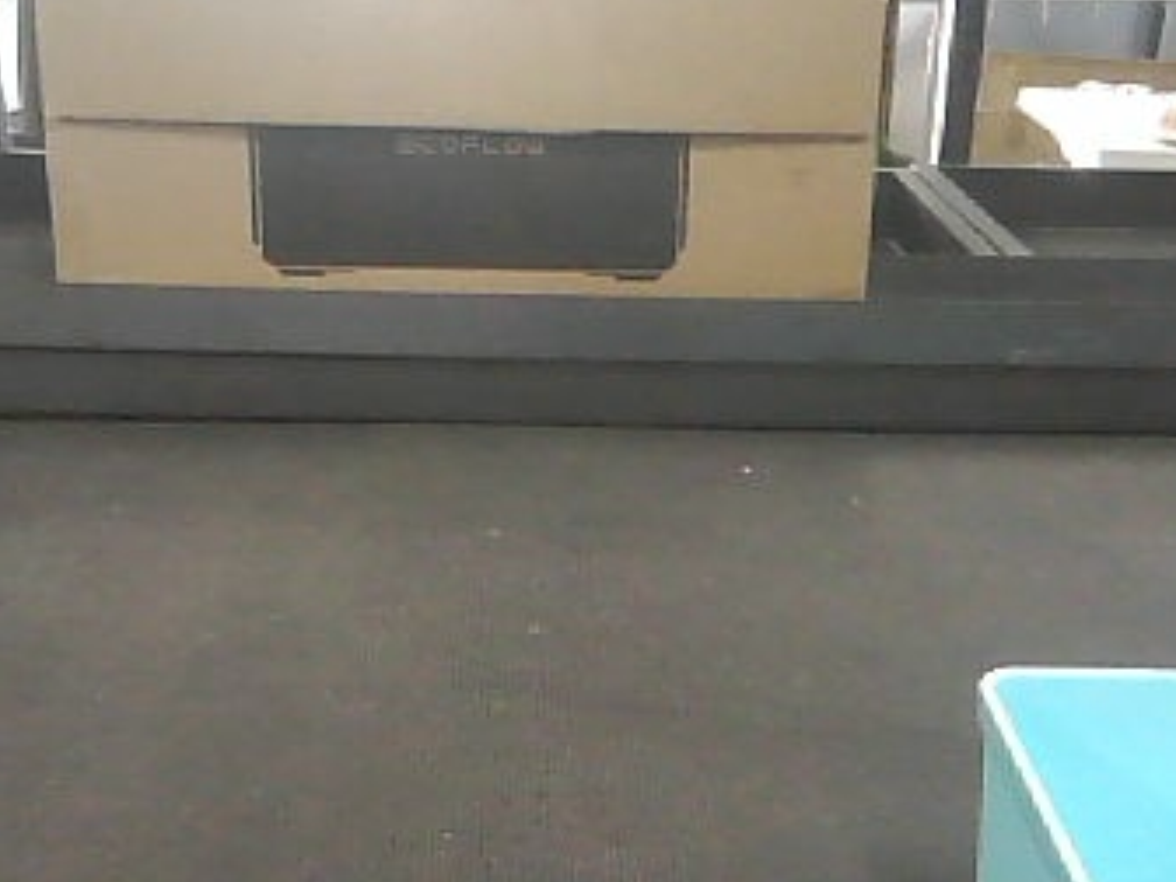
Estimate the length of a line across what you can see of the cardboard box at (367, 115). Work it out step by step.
Actual span ~ 43.5 cm
Edges: (50, 115), (876, 115)
Apparent span = 876 - 50 = 826 px
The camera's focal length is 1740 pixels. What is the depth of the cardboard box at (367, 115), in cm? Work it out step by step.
Depth = focal length * actual span / apparent span = 1740 * 43.5 / 826 = 91.6 cm
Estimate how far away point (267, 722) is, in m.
0.66
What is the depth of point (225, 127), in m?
0.90
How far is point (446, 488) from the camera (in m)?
0.88
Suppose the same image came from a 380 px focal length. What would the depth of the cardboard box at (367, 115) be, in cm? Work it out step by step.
Depth = focal length * actual span / apparent span = 380 * 43.5 / 826 = 20.0 cm
